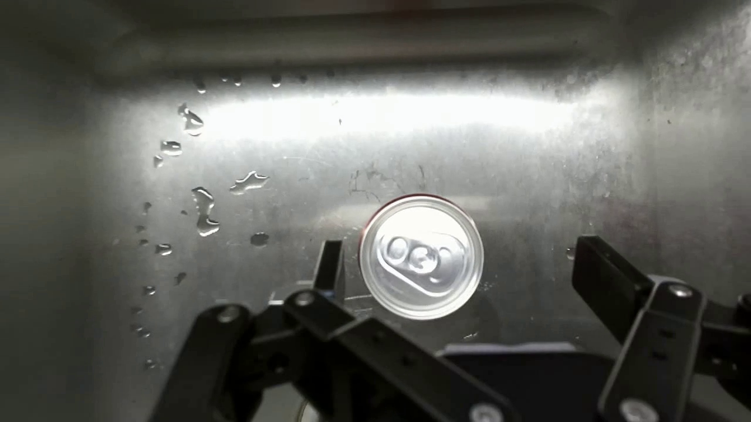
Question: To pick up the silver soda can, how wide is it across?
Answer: approx. 5.4 cm

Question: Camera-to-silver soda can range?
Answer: approx. 18.6 cm

